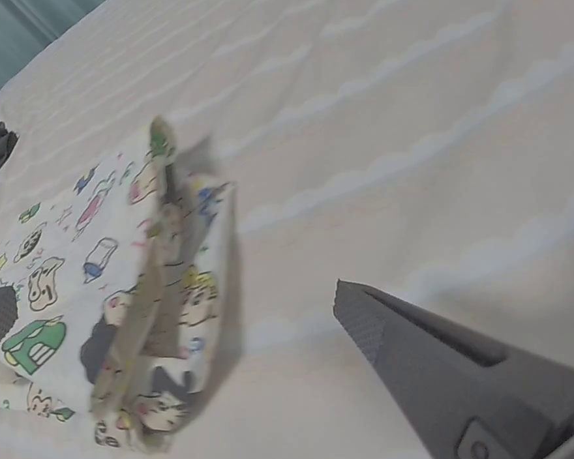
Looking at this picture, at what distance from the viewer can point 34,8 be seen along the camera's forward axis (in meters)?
1.086

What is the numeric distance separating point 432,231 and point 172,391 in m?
0.156

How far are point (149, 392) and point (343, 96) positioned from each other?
23.4cm

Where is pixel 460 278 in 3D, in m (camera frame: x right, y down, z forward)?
(0.083, 0.026, 0.168)

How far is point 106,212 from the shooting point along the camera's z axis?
0.231 meters

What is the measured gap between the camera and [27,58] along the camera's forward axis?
4.246 ft

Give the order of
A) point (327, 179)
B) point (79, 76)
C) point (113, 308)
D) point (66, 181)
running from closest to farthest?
1. point (113, 308)
2. point (327, 179)
3. point (66, 181)
4. point (79, 76)

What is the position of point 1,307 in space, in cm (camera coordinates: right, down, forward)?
(-7.5, 2.8, 7.4)

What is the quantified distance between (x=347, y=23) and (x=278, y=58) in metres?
0.073

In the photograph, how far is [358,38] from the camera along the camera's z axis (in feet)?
0.875

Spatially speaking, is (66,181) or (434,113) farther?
(66,181)

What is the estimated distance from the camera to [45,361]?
15.5 centimetres

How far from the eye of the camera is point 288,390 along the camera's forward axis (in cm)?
17.4

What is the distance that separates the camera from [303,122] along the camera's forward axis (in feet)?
0.831

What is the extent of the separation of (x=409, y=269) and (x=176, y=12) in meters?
0.577

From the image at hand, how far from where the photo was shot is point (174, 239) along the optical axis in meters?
0.223

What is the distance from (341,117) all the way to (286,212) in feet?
0.260

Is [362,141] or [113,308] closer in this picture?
[113,308]

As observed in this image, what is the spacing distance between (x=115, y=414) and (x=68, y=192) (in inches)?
9.24

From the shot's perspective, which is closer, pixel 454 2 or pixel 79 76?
pixel 454 2

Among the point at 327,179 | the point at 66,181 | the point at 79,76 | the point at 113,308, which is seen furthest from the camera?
the point at 79,76

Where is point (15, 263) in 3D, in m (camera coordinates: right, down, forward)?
(-0.259, 0.051, 0.272)

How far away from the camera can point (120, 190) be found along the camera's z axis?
0.233 m
